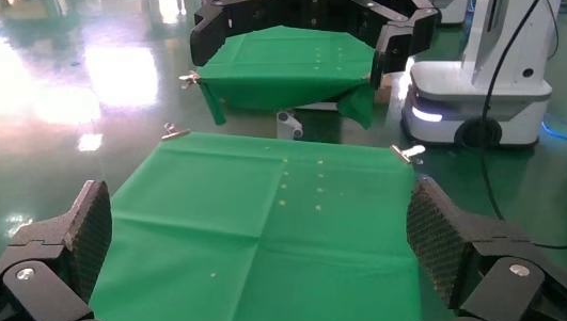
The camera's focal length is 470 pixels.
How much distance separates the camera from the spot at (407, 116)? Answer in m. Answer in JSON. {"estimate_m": 2.242}
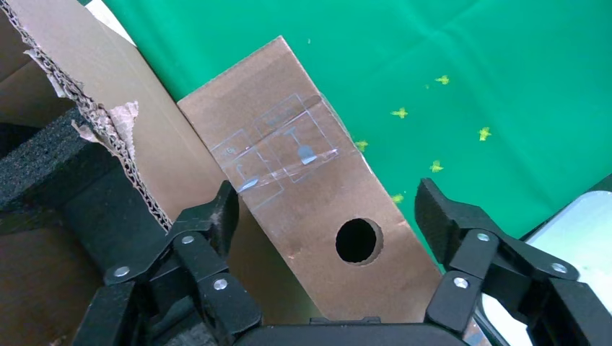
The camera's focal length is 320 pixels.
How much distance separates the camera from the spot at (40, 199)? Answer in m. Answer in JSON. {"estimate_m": 0.355}
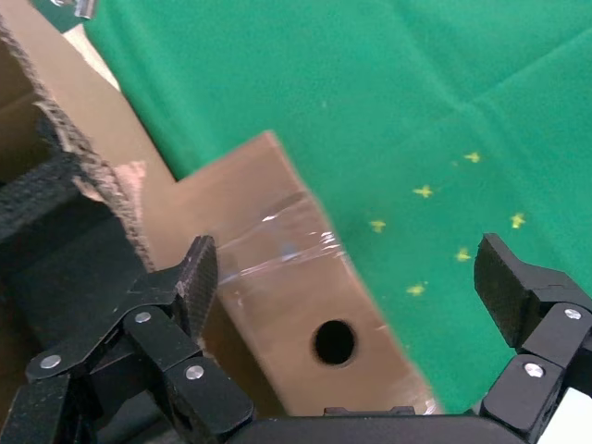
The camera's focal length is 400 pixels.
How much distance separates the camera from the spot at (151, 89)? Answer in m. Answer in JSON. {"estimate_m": 0.414}
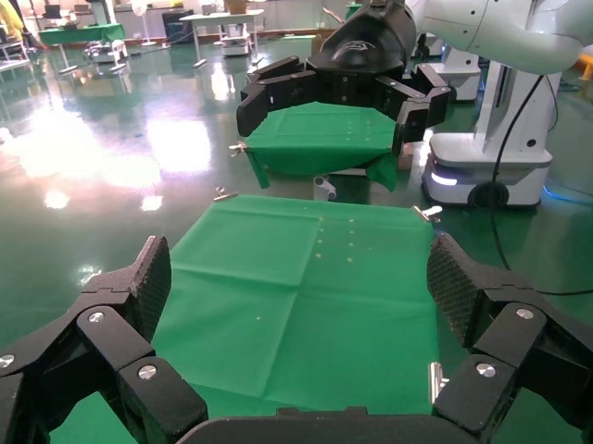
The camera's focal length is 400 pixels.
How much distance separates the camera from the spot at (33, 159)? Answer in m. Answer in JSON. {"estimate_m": 2.853}
